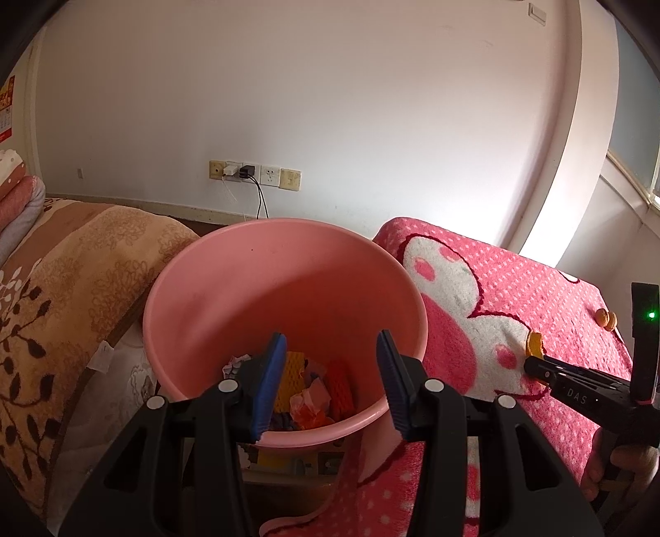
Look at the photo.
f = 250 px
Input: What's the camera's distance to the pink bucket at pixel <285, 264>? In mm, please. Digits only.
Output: 292
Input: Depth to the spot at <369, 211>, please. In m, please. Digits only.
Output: 1.021
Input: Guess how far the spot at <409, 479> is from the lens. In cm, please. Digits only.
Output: 11.1
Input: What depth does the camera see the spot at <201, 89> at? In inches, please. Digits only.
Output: 29.5
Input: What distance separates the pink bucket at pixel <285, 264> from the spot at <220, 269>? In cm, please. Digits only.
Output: 7.7
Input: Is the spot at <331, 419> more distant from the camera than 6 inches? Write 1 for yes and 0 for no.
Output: 1
